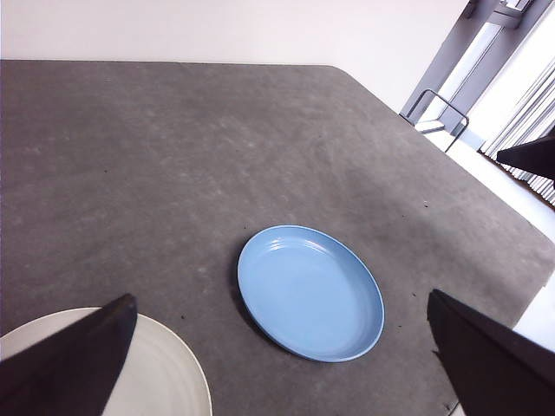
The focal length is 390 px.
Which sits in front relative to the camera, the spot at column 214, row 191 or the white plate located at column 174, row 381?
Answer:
The white plate located at column 174, row 381 is nearer the lens.
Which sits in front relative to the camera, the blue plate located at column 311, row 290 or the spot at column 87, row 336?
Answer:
The spot at column 87, row 336 is nearer the lens.
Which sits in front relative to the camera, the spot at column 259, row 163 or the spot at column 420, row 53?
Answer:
The spot at column 259, row 163 is nearer the lens.
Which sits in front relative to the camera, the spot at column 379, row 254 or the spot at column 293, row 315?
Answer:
The spot at column 293, row 315 is nearer the lens.
